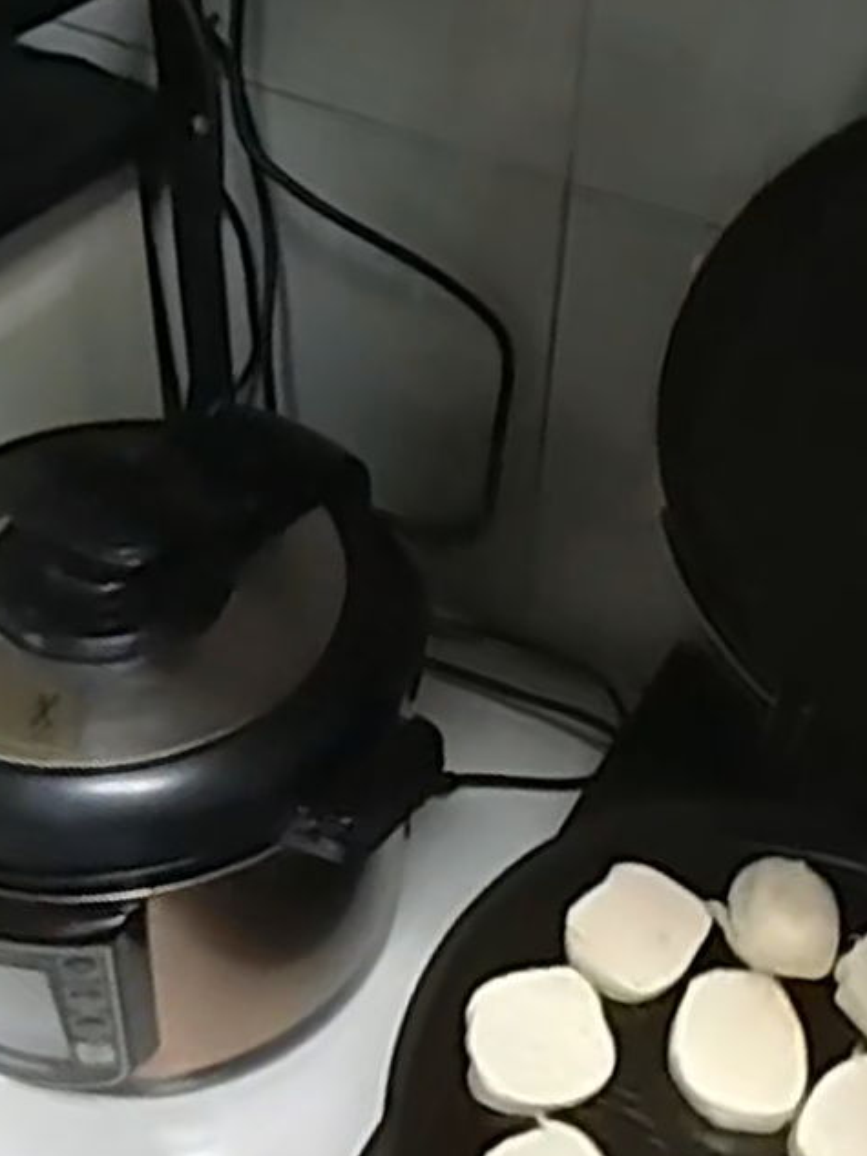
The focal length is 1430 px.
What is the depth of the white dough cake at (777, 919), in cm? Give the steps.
Edge pixels: (713, 912), (841, 912)
Actual size ≈ 6.0 cm
Apparent size = 841 − 713 = 128 px
Distance from the camera = focal length × actual size / apparent size = 1430 × 6.0 / 128 = 67.0 cm
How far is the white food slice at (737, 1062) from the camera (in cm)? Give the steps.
Edge pixels: (739, 968), (739, 1134)
Actual size ≈ 7.2 cm
Apparent size = 1134 − 968 = 166 px
Distance from the camera = focal length × actual size / apparent size = 1430 × 7.2 / 166 = 62.0 cm
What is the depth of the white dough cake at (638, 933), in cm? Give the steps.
Edge pixels: (683, 885), (589, 983)
Actual size ≈ 6.3 cm
Apparent size = √((683 − 589)² + (983 − 885)²) = 136 px
Distance from the camera = focal length × actual size / apparent size = 1430 × 6.3 / 136 = 66.2 cm
